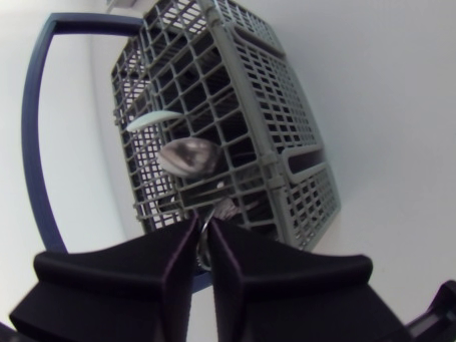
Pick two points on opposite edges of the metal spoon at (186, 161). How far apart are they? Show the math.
Actual span: about 2.2 cm
Endpoints: (183, 176), (193, 137)
Span in the image = sqrt((193 - 183)^2 + (176 - 137)^2) = 40 px
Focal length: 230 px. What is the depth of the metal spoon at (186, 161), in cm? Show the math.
Depth = focal length * actual span / span in the image = 230 * 2.2 / 40 = 12.7 cm
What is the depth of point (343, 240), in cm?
18.2
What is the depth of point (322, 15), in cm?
16.7
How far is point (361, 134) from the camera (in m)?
0.16
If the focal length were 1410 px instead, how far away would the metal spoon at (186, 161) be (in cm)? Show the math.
Depth = focal length * actual span / span in the image = 1410 * 2.2 / 40 = 77.6 cm
